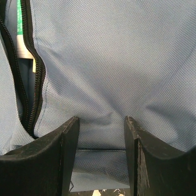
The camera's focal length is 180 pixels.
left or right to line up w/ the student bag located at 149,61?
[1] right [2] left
1
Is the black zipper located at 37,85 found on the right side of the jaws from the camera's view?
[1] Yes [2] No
2
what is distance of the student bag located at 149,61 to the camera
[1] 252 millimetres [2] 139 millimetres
2
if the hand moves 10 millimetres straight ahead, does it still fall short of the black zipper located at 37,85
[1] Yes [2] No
1
